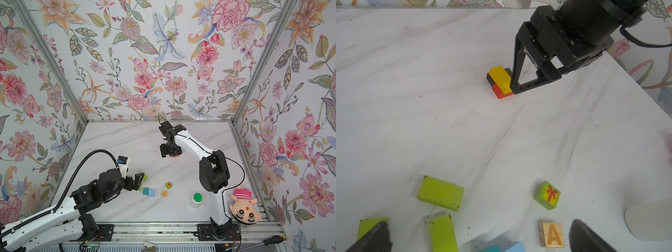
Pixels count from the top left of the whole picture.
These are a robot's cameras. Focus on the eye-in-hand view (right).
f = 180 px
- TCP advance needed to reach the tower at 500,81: 31 centimetres.
